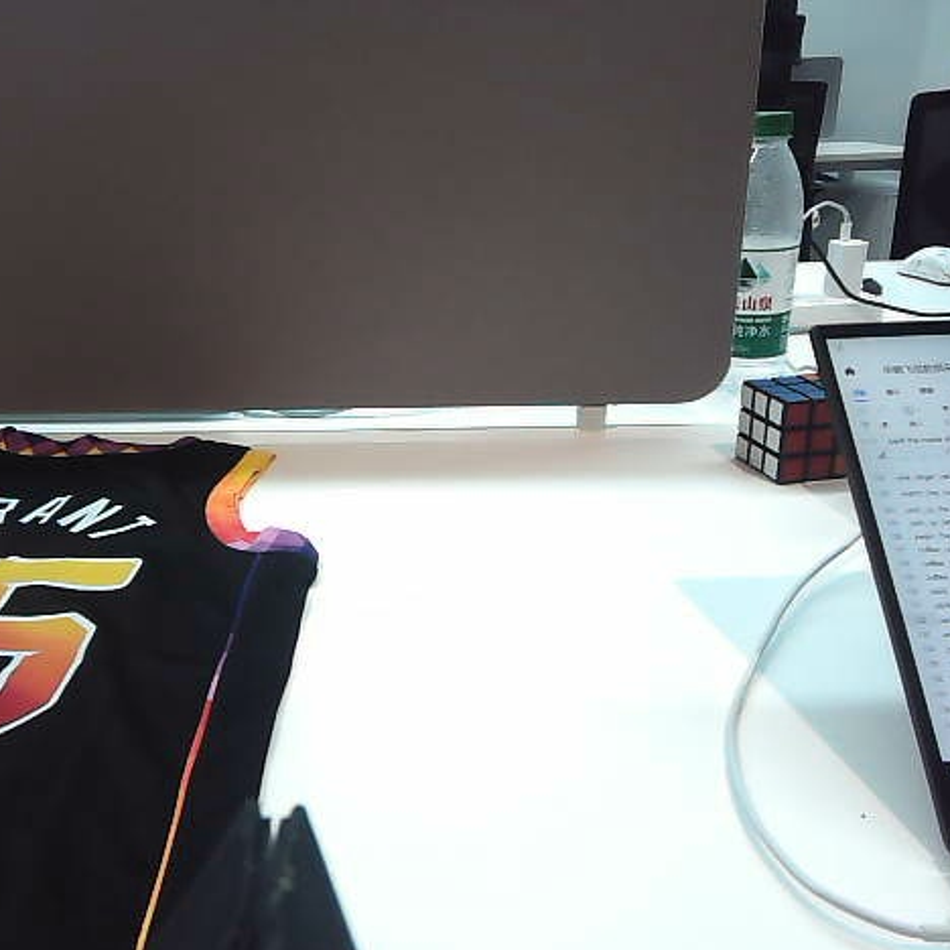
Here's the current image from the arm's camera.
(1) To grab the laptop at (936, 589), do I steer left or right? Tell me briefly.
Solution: My answer: right.
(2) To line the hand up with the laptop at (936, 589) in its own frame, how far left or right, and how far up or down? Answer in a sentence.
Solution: Shift 21.8 centimeters to the right and 13.4 centimeters down.
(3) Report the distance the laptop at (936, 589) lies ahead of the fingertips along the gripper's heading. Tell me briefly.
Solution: 21.9 centimeters in the pointing direction.
